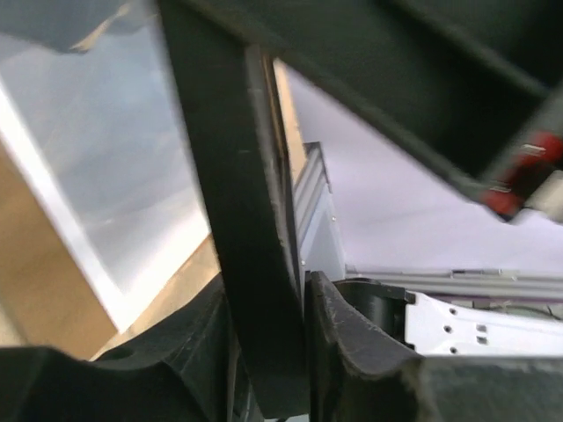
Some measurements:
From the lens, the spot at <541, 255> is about 61.7cm away.
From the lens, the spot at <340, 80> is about 7.7cm away.
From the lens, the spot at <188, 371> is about 6.4cm away.
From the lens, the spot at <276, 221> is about 8.8cm away.
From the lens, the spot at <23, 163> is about 18.3cm away.
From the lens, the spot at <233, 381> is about 10.5cm away.
